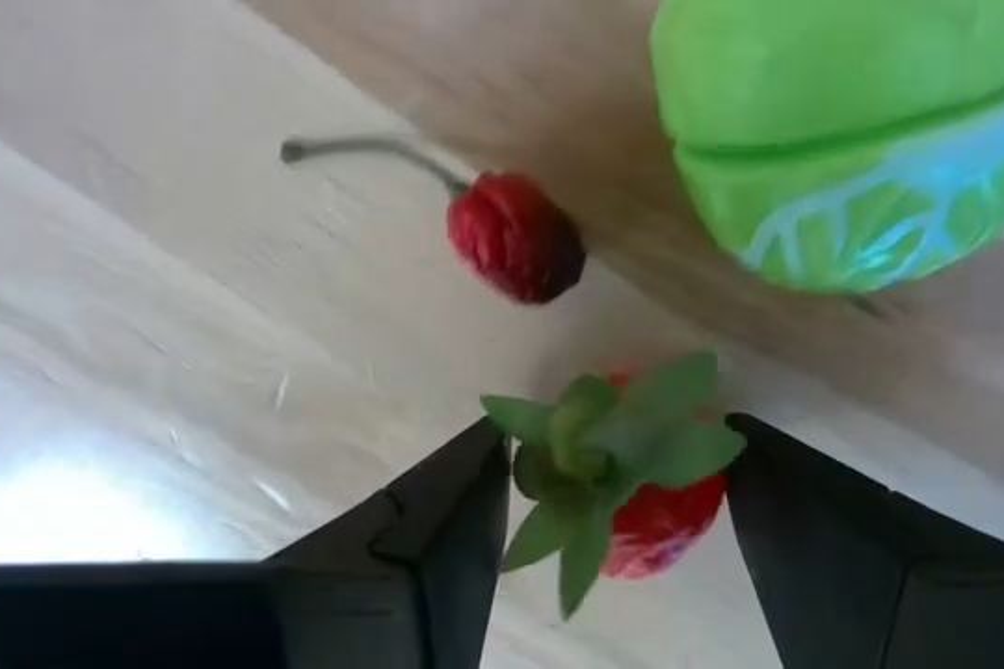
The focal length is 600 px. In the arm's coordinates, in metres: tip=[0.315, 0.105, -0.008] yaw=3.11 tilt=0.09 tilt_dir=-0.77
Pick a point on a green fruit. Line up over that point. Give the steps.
Green fruit: at (876, 121)
Where the gripper would land: (629, 445)
Gap right in the image ≈ 0.026 m
Gap up in the image ≈ 0.054 m
Image right, in the arm's axes = (cos(yaw), sin(yaw)) = (cos(3.11), sin(3.11)) = (-1.000, 0.032)
Image up, in the arm's axes = (-sin(yaw), cos(yaw)) = (-0.032, -1.000)
Move = gap right · image right + gap up · image up = 0.026 · (-1.000, 0.032) + 0.054 · (-0.032, -1.000) = (-0.028, -0.053) m
Goal = tip + move = (0.315, 0.105) + (-0.028, -0.053) = (0.287, 0.052) m
Length of the move = √((-0.028)² + (-0.053)²) = 0.060 m
Lined up already (within 0.02 m)? 0.060 ≥ 0.02, so no
